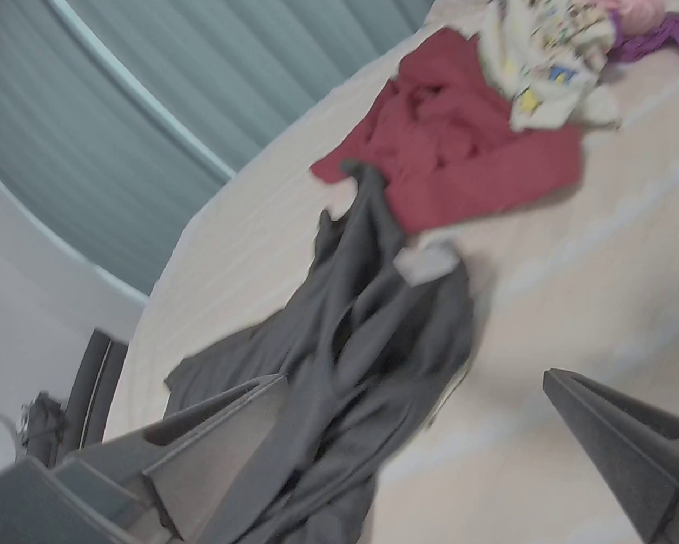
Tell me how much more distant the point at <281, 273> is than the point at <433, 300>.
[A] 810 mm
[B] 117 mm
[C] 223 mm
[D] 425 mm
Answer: C
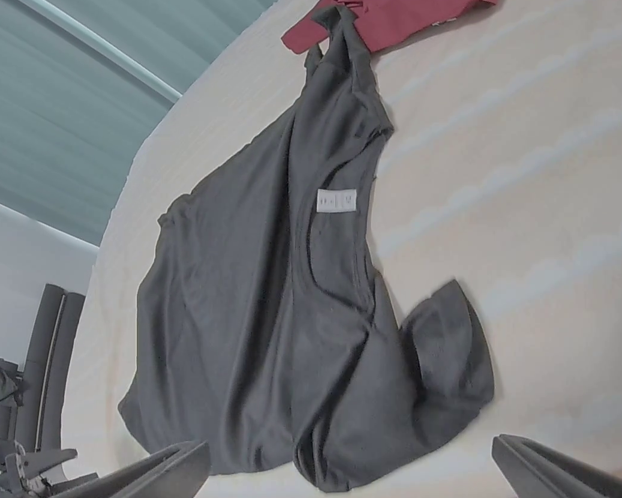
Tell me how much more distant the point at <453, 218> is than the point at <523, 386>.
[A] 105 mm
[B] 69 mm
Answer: B
